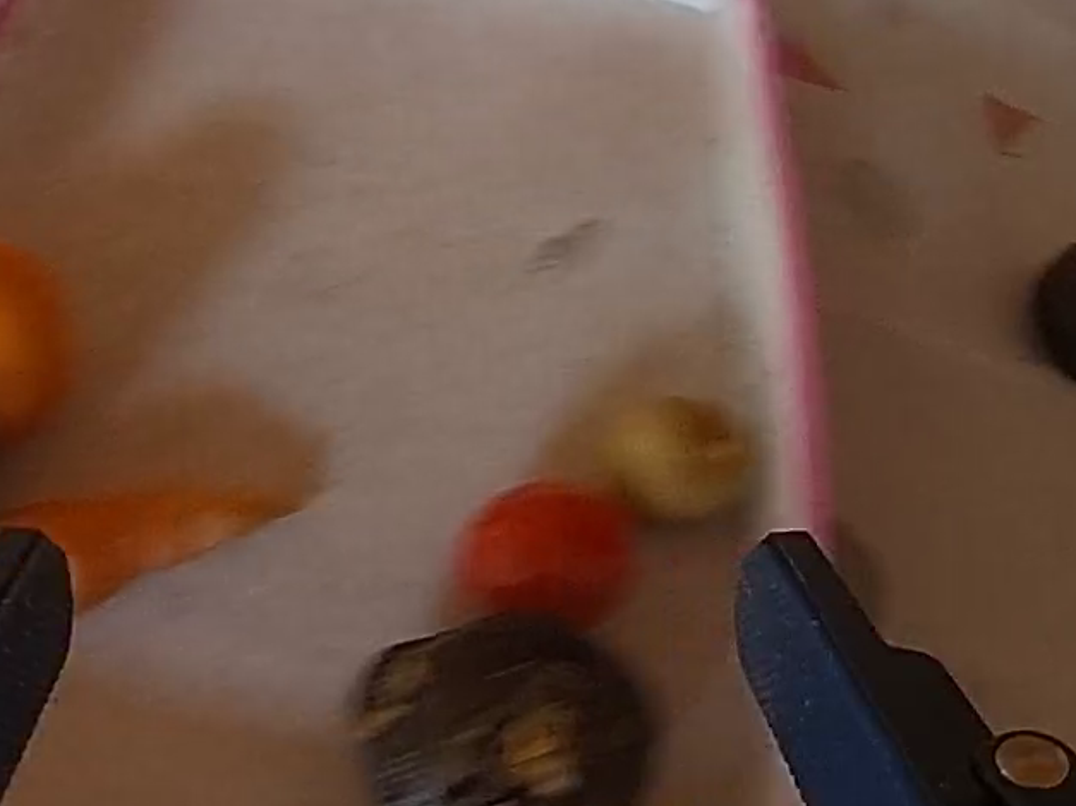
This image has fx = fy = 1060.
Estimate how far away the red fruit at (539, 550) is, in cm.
18.9
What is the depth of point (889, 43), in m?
0.33
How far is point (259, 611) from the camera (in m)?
0.18
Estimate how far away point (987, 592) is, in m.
0.21
